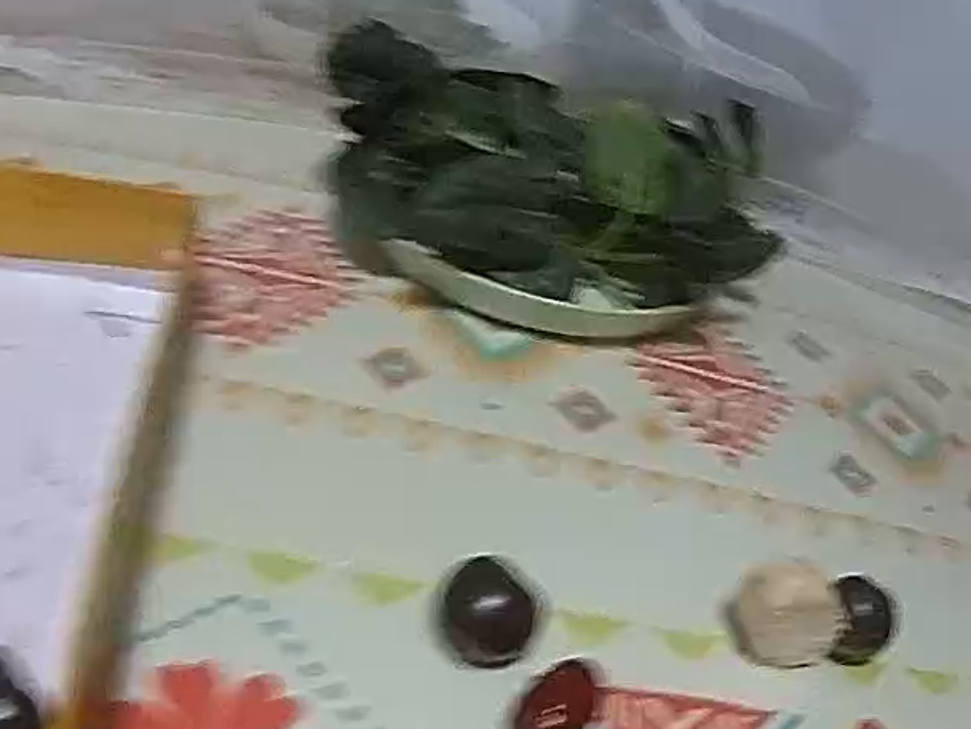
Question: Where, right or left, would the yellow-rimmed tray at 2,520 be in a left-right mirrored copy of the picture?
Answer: Right.

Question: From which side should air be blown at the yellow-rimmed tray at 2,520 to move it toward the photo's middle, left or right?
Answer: Left.

